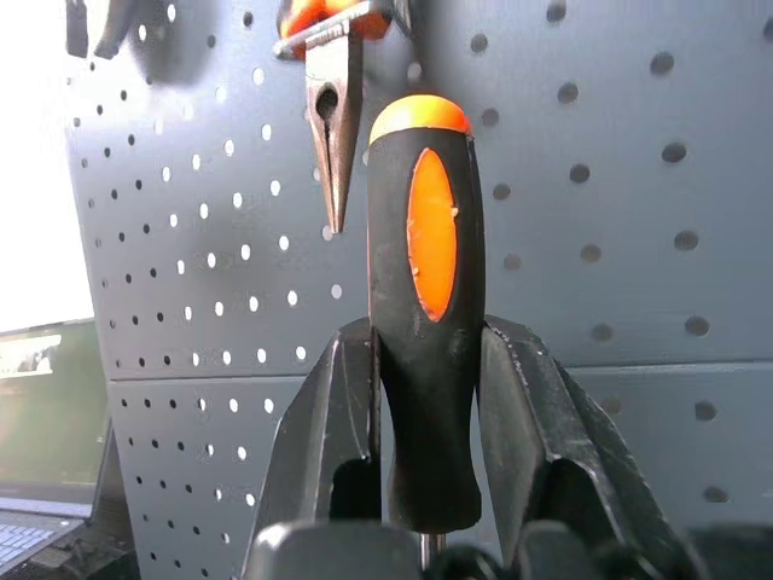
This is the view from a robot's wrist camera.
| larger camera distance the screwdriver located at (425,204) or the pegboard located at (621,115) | the pegboard |
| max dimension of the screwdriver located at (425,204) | 89 millimeters |
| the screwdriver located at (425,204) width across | 20 millimeters |
